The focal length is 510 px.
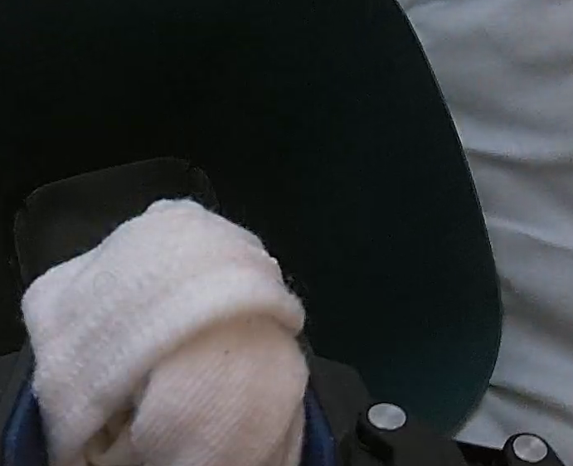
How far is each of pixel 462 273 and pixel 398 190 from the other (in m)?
0.06

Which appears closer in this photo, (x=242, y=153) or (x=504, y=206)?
(x=504, y=206)

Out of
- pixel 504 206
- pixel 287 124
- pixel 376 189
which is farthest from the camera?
pixel 287 124

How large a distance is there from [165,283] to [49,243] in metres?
0.33

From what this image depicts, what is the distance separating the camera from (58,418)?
0.264 feet

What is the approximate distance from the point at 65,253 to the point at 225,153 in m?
0.15

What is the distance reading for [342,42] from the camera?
0.24 meters

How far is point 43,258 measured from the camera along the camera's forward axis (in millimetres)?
369

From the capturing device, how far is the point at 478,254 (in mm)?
219

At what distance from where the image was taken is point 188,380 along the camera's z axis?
0.08 meters

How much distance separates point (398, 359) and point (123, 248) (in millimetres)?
199

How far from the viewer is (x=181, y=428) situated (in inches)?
2.98

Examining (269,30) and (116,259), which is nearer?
(116,259)

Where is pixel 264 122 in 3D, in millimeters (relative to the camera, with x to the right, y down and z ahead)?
(-14, -74, 338)

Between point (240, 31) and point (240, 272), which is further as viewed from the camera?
point (240, 31)

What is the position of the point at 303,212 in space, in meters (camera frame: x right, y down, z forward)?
(0.011, -0.014, 0.345)

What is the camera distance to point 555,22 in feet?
0.62

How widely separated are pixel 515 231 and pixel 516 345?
4.8 cm

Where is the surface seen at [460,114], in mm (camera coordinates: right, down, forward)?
(91, -57, 244)

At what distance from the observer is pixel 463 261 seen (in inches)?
8.97

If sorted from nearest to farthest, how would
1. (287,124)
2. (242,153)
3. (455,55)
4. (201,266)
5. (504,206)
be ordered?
(201,266)
(504,206)
(455,55)
(287,124)
(242,153)

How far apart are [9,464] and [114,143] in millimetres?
339

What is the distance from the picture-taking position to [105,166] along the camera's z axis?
40.1 centimetres
